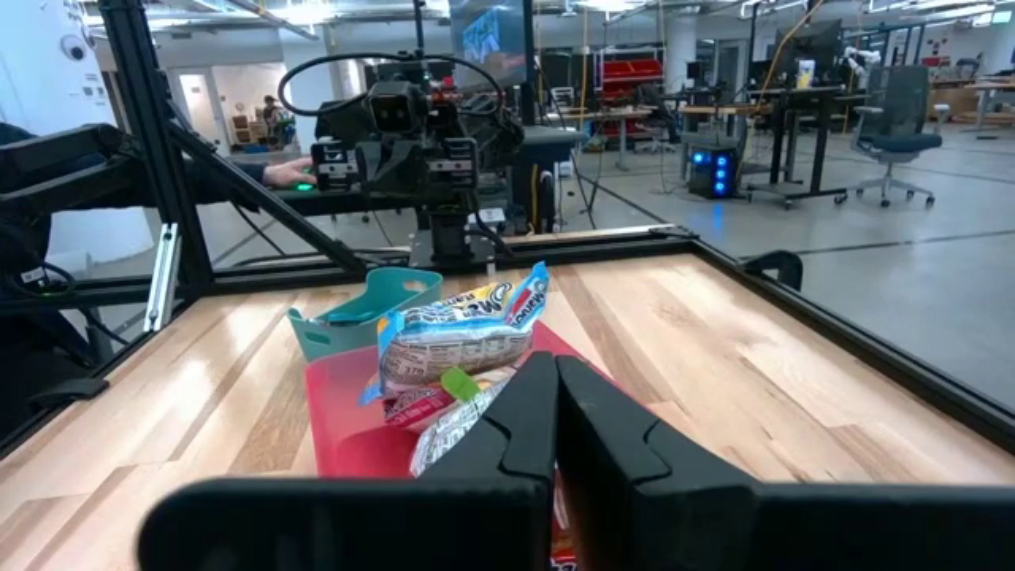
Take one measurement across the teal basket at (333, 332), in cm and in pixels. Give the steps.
True size ~ 16.5 cm
Opposite edges: (298, 341), (441, 276)
Apparent size = sqrt((441 - 298)**2 + (341 - 276)**2) = 157 px
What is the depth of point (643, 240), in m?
0.831
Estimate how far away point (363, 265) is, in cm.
74.8
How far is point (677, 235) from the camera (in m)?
0.823
